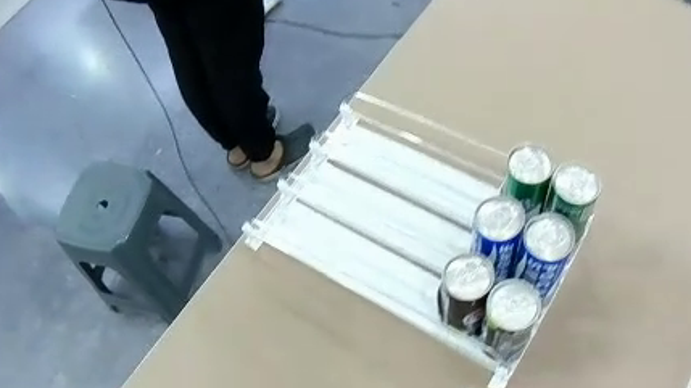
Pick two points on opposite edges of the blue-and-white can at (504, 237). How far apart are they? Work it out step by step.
Physical size: about 4.8 cm
Endpoints: (474, 236), (521, 239)
Size in the image = sqrt((521 - 474)^2 + (239 - 236)^2) = 47 px
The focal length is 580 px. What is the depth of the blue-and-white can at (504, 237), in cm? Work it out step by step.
Distance from the camera = focal length * physical size / size in the image = 580 * 4.8 / 47 = 59.2 cm
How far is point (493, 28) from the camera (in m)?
0.87
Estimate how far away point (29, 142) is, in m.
2.33
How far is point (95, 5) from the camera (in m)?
2.76
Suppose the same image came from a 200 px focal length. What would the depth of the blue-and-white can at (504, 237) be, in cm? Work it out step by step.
Distance from the camera = focal length * physical size / size in the image = 200 * 4.8 / 47 = 20.4 cm
